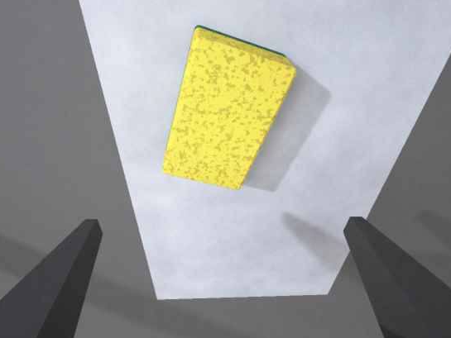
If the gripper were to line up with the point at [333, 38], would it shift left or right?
right
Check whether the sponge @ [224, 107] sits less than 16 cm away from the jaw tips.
Yes.
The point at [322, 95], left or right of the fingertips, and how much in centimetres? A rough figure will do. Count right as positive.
+7
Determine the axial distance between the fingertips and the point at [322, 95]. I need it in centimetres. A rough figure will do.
10
